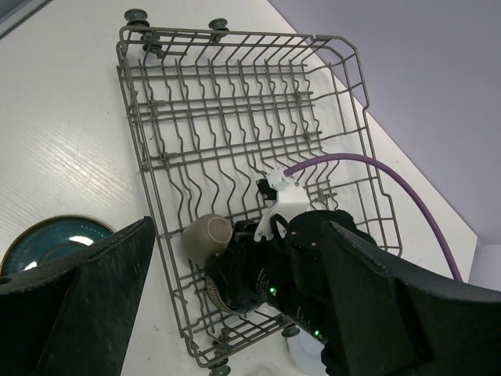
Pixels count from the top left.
what's the x/y/z offset of the beige cup from the fingertips in centimeters? camera axes: x right, y down, z forward Answer: -5.2, 4.7, 26.2
